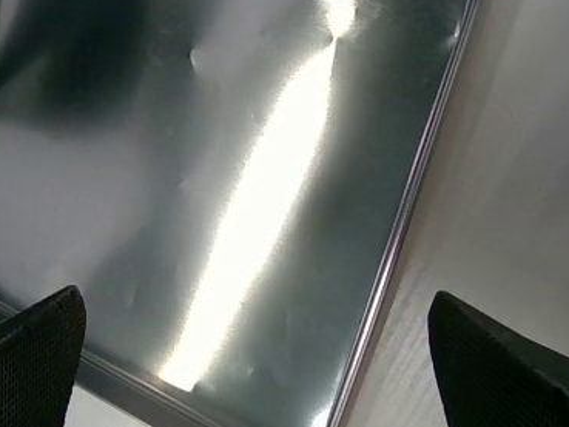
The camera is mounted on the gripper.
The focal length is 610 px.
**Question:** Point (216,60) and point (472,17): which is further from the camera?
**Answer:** point (216,60)

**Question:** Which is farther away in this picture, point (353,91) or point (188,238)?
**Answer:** point (188,238)

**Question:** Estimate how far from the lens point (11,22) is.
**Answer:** 8.7 inches

